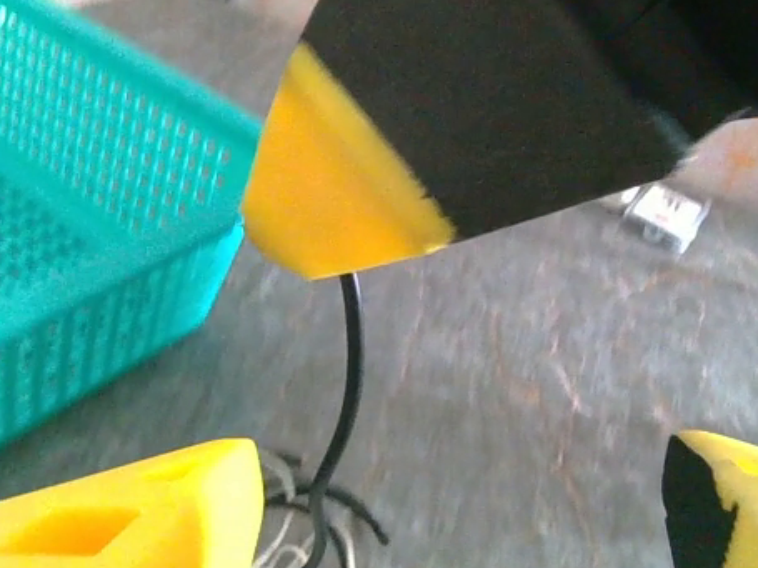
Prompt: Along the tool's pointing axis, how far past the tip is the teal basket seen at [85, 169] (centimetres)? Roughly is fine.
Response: The teal basket: 28 centimetres.

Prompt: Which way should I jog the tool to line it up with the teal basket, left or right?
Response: That's left.

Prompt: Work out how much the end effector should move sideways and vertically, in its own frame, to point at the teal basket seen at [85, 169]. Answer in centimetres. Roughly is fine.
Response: Move 22 centimetres to the left and 6 centimetres down.

